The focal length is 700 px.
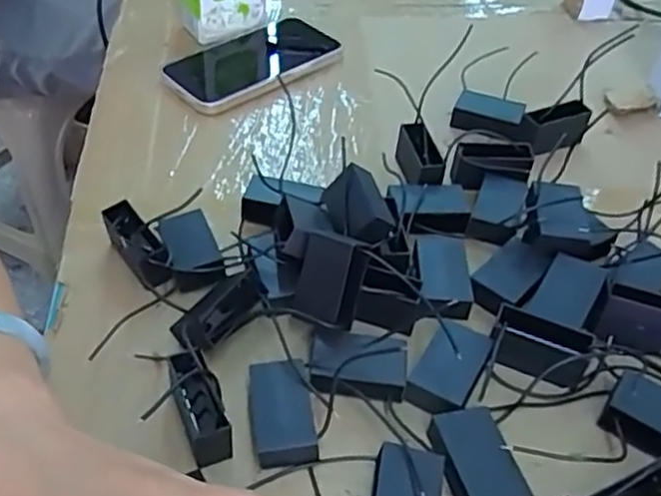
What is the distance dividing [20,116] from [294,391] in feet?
3.20

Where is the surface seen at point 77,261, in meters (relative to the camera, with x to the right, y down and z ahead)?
(-0.153, 0.008, 0.412)

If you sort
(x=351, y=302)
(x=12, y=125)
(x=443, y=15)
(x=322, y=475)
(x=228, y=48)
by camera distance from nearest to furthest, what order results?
1. (x=322, y=475)
2. (x=351, y=302)
3. (x=228, y=48)
4. (x=443, y=15)
5. (x=12, y=125)

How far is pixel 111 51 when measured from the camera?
1.862 feet

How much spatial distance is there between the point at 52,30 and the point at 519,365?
0.76 meters

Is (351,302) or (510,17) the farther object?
(510,17)

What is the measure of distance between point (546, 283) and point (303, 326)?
0.452ft

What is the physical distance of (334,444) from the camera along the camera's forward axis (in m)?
0.34

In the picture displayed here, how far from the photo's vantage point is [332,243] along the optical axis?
1.203 ft

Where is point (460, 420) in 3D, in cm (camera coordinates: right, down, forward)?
(6.1, 8.1, 34.0)

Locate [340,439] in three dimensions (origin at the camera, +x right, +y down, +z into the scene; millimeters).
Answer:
(4, 92, 343)

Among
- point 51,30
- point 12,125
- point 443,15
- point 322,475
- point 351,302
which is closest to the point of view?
point 322,475

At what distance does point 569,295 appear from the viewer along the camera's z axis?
0.40m

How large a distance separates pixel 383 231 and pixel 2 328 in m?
0.21

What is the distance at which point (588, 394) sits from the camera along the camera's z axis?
37.7 centimetres

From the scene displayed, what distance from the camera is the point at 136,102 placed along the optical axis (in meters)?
0.54

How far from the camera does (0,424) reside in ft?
0.75

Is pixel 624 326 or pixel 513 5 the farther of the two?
pixel 513 5

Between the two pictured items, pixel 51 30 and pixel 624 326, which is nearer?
pixel 624 326

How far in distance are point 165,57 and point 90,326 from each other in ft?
0.93

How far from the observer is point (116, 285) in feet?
1.32

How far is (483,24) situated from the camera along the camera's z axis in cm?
65.4

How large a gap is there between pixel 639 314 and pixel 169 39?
1.419 ft
